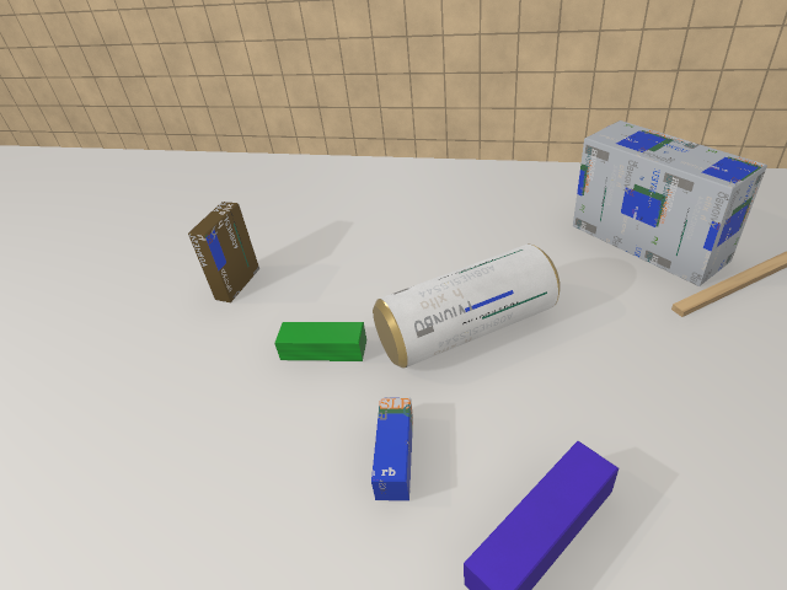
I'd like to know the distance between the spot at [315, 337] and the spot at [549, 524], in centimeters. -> 20.7
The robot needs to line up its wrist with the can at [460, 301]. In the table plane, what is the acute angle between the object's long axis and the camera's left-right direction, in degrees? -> 24
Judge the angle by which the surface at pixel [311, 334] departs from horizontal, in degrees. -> 0
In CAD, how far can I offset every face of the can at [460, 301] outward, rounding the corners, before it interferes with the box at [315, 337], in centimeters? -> 0.9
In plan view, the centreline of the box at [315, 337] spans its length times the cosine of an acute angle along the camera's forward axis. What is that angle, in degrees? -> 79
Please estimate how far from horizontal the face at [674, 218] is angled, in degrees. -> 90
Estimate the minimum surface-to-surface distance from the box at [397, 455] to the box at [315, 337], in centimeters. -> 5.5
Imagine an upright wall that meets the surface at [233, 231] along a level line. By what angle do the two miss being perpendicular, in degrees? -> 90
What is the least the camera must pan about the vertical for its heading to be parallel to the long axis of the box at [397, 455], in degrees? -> 8
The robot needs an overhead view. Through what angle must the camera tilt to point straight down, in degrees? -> 50
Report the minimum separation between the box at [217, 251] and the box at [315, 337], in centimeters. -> 7.7
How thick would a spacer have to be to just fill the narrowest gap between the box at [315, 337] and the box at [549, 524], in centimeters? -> 16.0
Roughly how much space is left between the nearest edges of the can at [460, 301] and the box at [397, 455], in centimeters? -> 3.1
